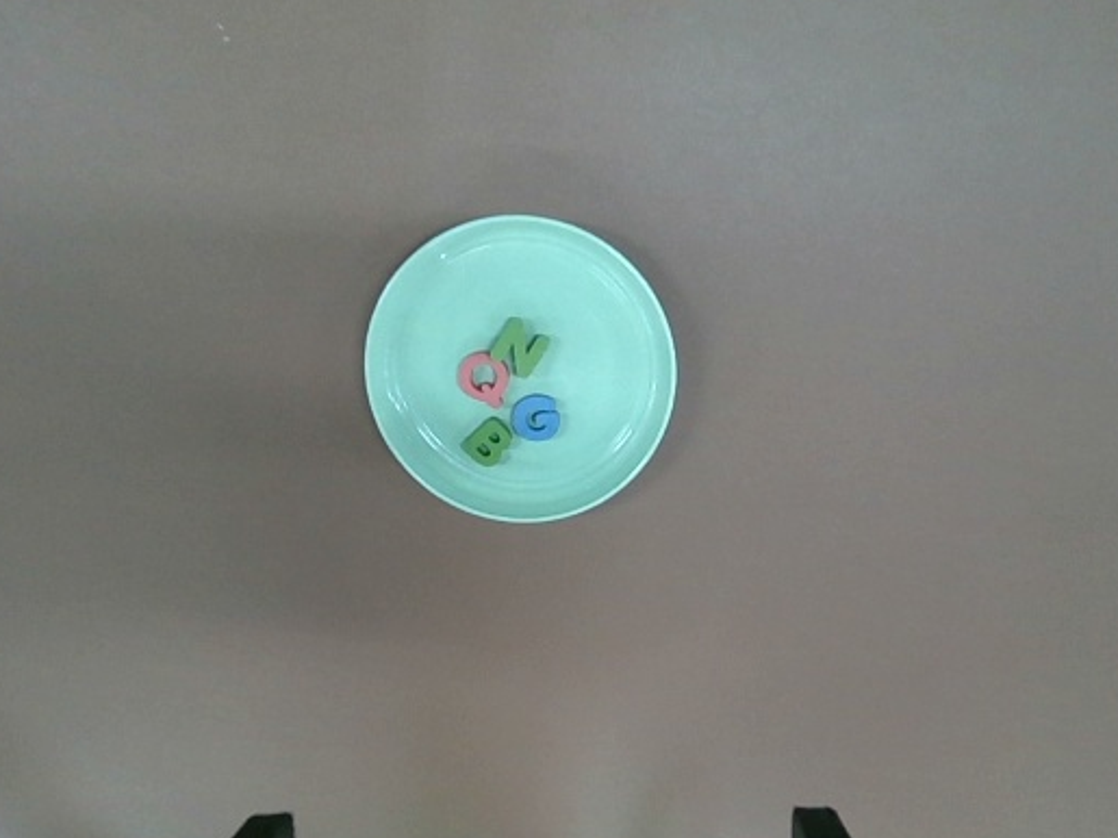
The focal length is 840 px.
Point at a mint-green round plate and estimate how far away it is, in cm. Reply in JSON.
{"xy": [487, 274], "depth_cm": 53.1}
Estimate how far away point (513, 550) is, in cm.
60.8
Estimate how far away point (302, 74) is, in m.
0.49
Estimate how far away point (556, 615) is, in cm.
62.8
